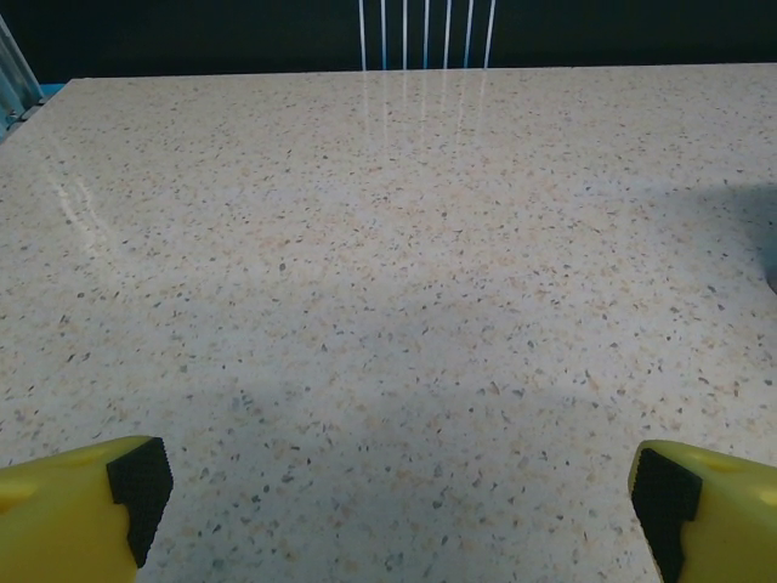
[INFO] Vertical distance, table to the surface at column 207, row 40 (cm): 2
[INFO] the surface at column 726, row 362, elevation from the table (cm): 0
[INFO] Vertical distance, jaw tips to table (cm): 8
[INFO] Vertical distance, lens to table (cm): 17
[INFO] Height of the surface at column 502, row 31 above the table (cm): 2
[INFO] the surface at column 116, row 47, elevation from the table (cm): 2
